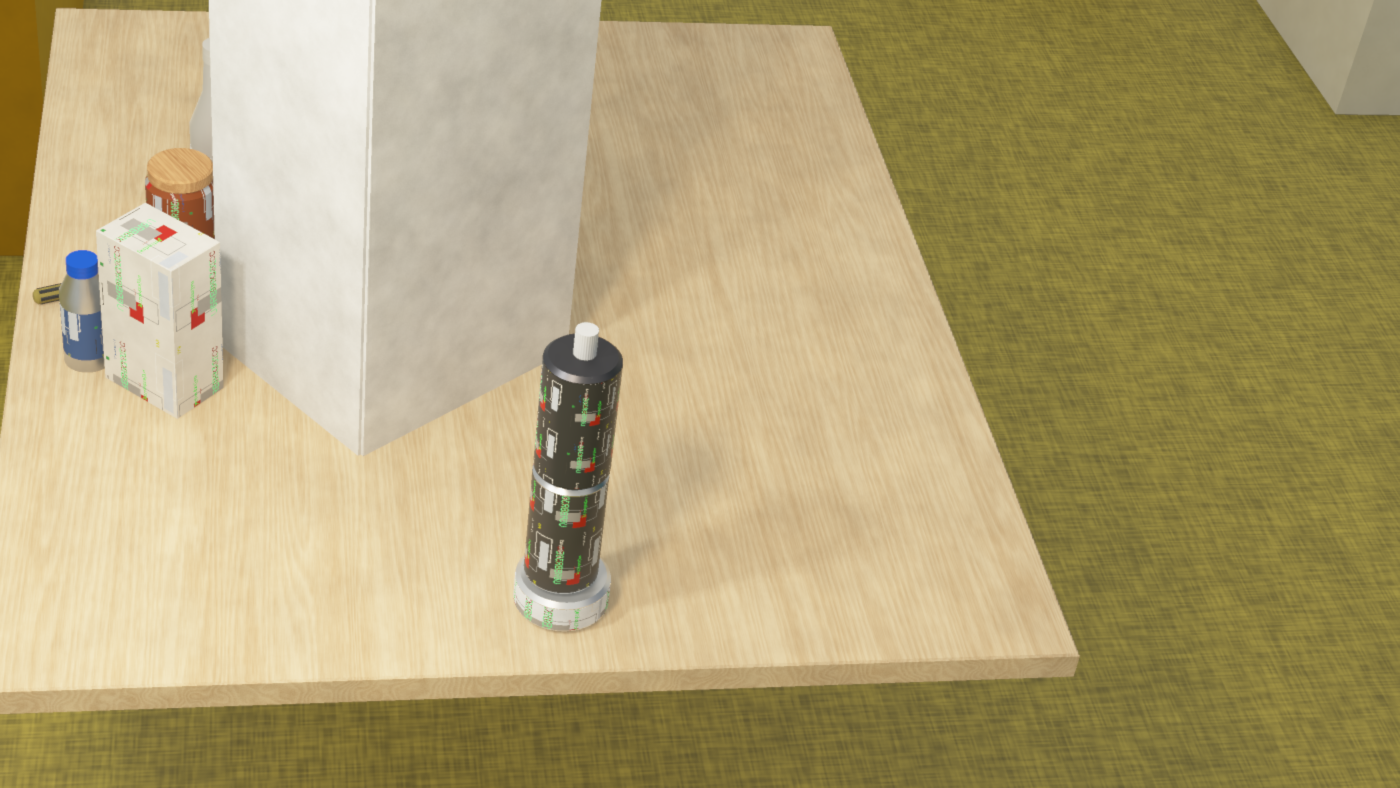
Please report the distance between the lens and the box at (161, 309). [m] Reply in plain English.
It's 2.06m away.

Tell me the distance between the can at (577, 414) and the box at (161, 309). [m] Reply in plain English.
I'd say 0.47m.

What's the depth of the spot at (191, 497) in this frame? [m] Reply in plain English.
Close to 2.05m.

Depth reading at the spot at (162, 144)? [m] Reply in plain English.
It's roughly 2.49m from the lens.

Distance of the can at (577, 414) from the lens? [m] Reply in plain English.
About 1.82m.

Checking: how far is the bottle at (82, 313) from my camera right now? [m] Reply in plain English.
Maybe 2.13m.

